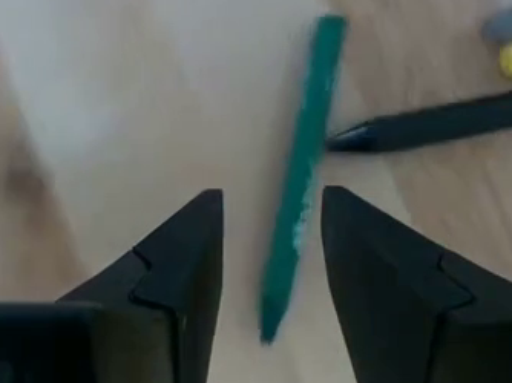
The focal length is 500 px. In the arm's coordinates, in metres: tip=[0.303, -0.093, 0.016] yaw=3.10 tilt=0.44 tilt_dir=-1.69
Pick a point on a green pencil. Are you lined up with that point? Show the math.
Green pencil: at (299, 173)
Where the gripper would land: (265, 204)
Gap right in the picture ≈ 0.010 m
Gap up in the picture ≈ 0.008 m
Picture right, in the arm's axes = (cos(yaw), sin(yaw)) = (cos(3.10), sin(3.10)) = (-0.999, 0.042)
Picture up, in the arm's axes = (-sin(yaw), cos(yaw)) = (-0.042, -0.999)
Move = gap right × picture right + gap up × picture up = 0.010 × (-0.999, 0.042) + 0.008 × (-0.042, -0.999) = (-0.010, -0.008) m
Goal = tip + move = (0.303, -0.093) + (-0.010, -0.008) = (0.293, -0.101) m
Length of the move = √((-0.010)² + (-0.008)²) = 0.013 m
Lined up (within 0.02 m)? 0.013 < 0.02, so yes
